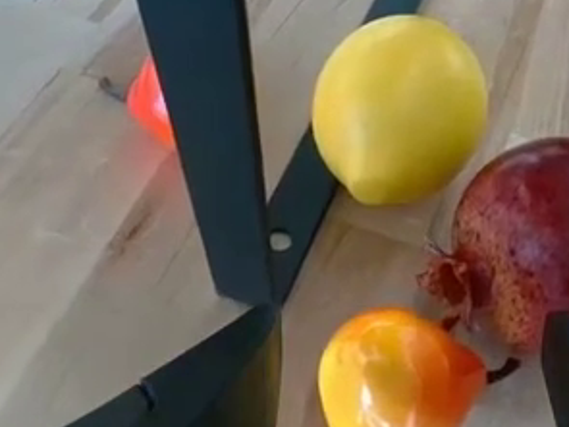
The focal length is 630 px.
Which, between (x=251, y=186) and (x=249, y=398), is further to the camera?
(x=251, y=186)

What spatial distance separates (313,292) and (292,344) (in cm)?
1.5

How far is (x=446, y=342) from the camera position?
125 mm

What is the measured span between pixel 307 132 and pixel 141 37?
0.209ft

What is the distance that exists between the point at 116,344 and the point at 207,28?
0.290 feet

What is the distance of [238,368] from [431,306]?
0.081 metres

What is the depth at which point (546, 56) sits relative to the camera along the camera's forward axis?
0.202 metres

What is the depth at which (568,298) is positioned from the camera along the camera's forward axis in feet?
0.388

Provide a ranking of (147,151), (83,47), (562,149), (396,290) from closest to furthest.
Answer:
(562,149) < (396,290) < (147,151) < (83,47)

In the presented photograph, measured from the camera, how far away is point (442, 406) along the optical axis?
0.393ft

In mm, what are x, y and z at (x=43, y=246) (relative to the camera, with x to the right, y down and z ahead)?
(-58, 8, 161)

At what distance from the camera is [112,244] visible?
161 millimetres

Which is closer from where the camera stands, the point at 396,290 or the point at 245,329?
the point at 245,329

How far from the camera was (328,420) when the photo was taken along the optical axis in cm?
12.6

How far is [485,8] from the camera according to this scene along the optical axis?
21.5cm

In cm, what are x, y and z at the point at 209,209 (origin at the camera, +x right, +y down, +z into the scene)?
(-1.3, -0.1, 11.7)

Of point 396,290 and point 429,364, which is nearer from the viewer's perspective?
point 429,364

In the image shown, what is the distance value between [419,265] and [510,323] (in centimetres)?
3.5

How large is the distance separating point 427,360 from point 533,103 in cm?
10.6

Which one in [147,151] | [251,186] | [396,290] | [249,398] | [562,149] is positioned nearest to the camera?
[249,398]

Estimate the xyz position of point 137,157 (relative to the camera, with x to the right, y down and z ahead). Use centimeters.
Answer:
(-3.9, -1.5, 17.6)

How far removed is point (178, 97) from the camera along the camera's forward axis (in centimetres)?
9.4

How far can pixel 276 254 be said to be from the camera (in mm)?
157
